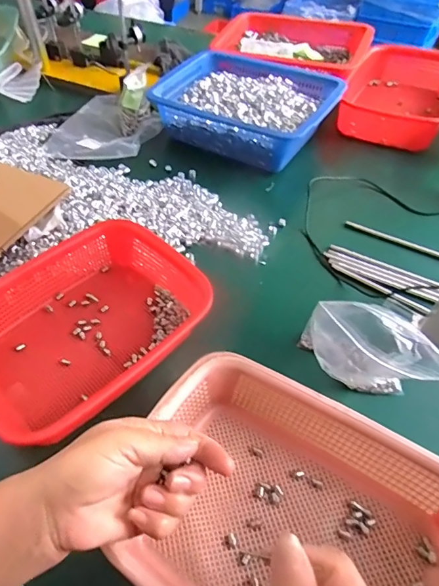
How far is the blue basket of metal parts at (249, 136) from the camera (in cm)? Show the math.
Endpoints: (161, 77), (316, 129)
Physical size ≈ 32.0 cm
Size in the image = √((316 - 161)² + (129 - 77)²) = 163 px
Focal length ≈ 420 px
Distance = focal length · physical size / size in the image = 420 · 32.0 / 163 = 82.5 cm
